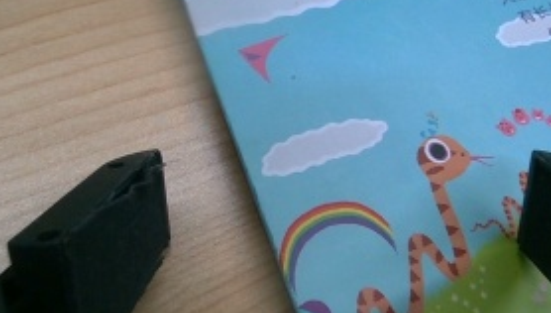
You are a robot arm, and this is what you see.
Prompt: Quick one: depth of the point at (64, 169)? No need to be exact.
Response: 0.11 m

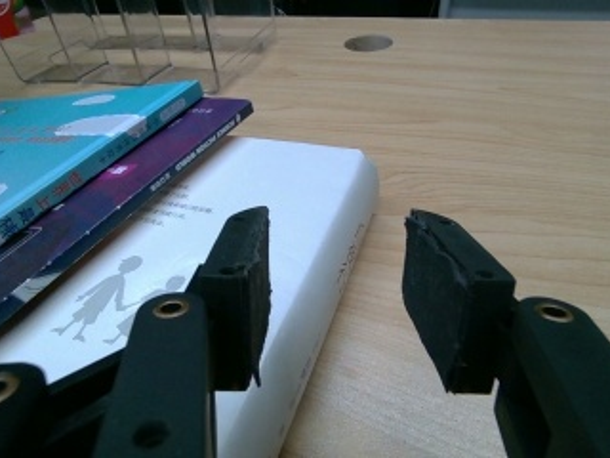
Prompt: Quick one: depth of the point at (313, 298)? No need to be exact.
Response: 0.15 m

